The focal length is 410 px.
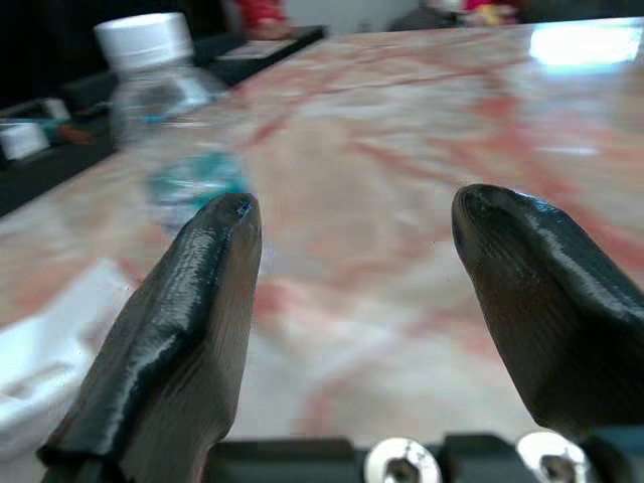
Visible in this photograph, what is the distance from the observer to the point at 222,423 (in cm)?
6.8

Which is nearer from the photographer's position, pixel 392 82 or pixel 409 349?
pixel 409 349

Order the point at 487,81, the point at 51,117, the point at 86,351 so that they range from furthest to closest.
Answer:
the point at 51,117 → the point at 487,81 → the point at 86,351

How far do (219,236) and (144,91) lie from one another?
0.446 feet

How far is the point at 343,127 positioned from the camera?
15.74 inches

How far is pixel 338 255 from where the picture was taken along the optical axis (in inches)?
9.47

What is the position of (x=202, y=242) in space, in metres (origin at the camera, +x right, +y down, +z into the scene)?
(-0.019, 0.001, 0.067)

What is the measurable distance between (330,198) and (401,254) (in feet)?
0.264

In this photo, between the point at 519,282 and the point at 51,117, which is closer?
the point at 519,282

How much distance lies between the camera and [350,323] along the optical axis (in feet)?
0.647

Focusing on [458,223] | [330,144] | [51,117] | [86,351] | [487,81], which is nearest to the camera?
[458,223]

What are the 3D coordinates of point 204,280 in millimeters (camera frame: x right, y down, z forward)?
(-17, 6, 61)

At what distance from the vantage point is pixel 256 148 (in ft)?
1.280

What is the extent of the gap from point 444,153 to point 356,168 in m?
0.071

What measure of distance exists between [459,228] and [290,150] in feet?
0.960

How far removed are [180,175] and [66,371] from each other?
0.093m

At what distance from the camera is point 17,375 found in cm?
16.3

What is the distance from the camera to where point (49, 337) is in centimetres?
18.2

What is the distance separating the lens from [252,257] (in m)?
0.086

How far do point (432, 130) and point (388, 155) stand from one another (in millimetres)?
59

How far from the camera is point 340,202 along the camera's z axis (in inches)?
11.31

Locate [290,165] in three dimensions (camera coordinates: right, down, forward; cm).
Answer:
(-2.5, -6.2, 34.8)

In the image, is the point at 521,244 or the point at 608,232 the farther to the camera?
the point at 608,232
